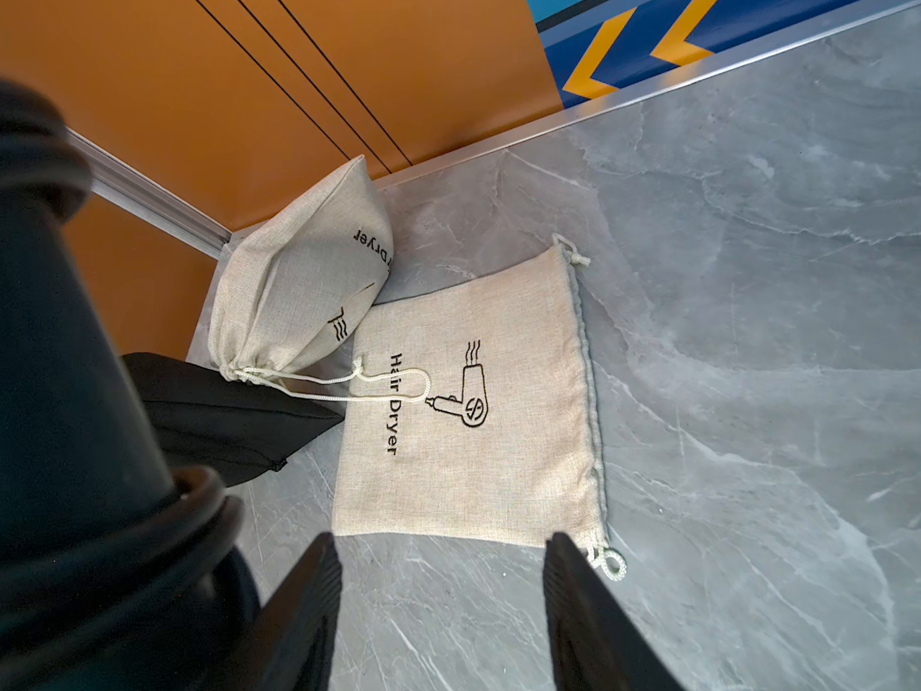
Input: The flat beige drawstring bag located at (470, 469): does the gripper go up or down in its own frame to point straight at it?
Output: Down.
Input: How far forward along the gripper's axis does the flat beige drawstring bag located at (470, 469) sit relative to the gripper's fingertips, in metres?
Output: 0.190 metres.
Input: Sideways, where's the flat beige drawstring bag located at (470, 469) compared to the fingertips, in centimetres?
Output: 2.3 centimetres to the right.
